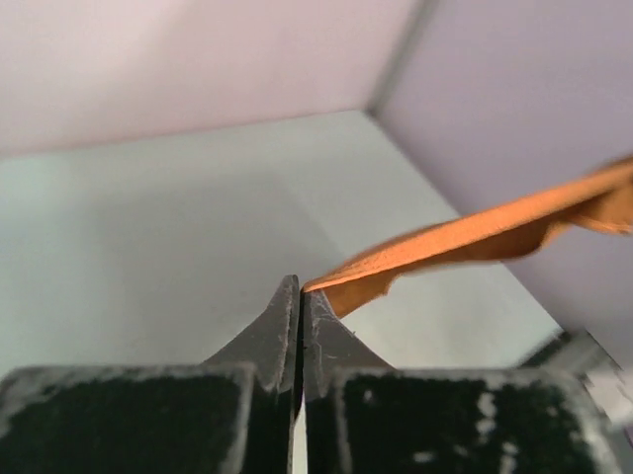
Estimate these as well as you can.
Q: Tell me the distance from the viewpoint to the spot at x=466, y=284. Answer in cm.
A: 84.9
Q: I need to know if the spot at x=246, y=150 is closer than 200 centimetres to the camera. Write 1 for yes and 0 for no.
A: 1
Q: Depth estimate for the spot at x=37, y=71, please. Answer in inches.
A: 24.5
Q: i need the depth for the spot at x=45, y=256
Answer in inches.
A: 23.7
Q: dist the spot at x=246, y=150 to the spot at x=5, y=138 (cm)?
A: 41.8
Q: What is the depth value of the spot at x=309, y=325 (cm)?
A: 10.1
